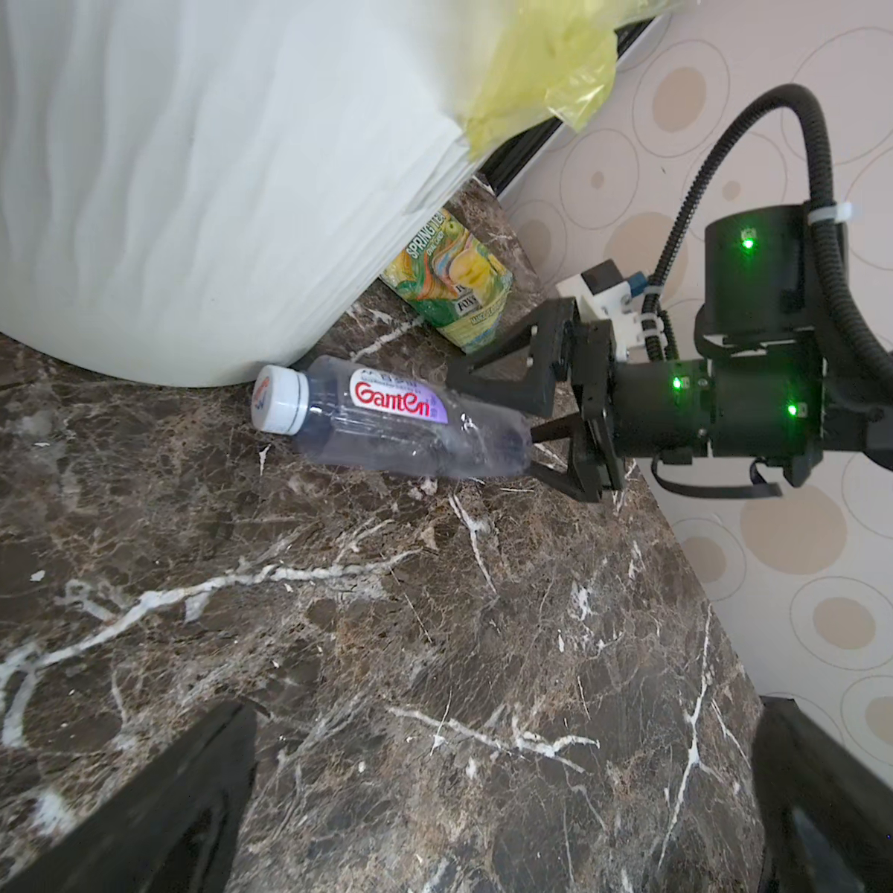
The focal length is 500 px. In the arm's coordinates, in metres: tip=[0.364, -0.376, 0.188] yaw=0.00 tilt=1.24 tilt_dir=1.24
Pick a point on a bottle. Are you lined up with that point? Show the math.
Bottle: at (361, 417)
Where the gripper would land if lowered vertically: (195, 799)
Gap right in the image: about 0.012 m
Gap up in the image: about 0.153 m
Image right, in the arm's axes = (cos(yaw), sin(yaw)) = (cos(0.00), sin(0.00)) = (1.000, 0.000)
Image up, in the arm's axes = (-sin(yaw), cos(yaw)) = (0.000, 1.000)
Move = gap right * image right + gap up * image up = 0.012 * (1.000, 0.000) + 0.153 * (0.000, 1.000) = (0.012, 0.153) m
Target = tip + move = (0.364, -0.376) + (0.012, 0.153) = (0.376, -0.223) m
Distance to move = sqrt(0.012^2 + 0.153^2) = 0.153 m
Lined up (within 0.02 m)? 0.153 >= 0.02, so no
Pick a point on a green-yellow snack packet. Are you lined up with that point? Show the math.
Green-yellow snack packet: at (445, 274)
Where the gripper would land if lowered vertically: (195, 799)
Gap right in the image: about 0.069 m
Gap up in the image: about 0.341 m
Image right, in the arm's axes = (cos(yaw), sin(yaw)) = (cos(0.00), sin(0.00)) = (1.000, 0.000)
Image up, in the arm's axes = (-sin(yaw), cos(yaw)) = (0.000, 1.000)
Move = gap right * image right + gap up * image up = 0.069 * (1.000, 0.000) + 0.341 * (0.000, 1.000) = (0.069, 0.341) m
Target = tip + move = (0.364, -0.376) + (0.069, 0.341) = (0.433, -0.035) m
Distance to move = sqrt(0.069^2 + 0.341^2) = 0.348 m
Lined up (within 0.02 m)? 0.348 >= 0.02, so no
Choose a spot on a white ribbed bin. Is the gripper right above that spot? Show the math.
White ribbed bin: at (152, 178)
Where the gripper would land if lowered vertically: (195, 799)
Gap right in the image: about -0.097 m
Gap up in the image: about 0.139 m
Image right, in the arm's axes = (cos(yaw), sin(yaw)) = (cos(0.00), sin(0.00)) = (1.000, 0.000)
Image up, in the arm's axes = (-sin(yaw), cos(yaw)) = (0.000, 1.000)
Move = gap right * image right + gap up * image up = -0.097 * (1.000, 0.000) + 0.139 * (0.000, 1.000) = (-0.097, 0.139) m
Target = tip + move = (0.364, -0.376) + (-0.097, 0.139) = (0.267, -0.237) m
Distance to move = sqrt((-0.097)^2 + 0.139^2) = 0.169 m
Lined up (within 0.02 m)? 0.169 >= 0.02, so no
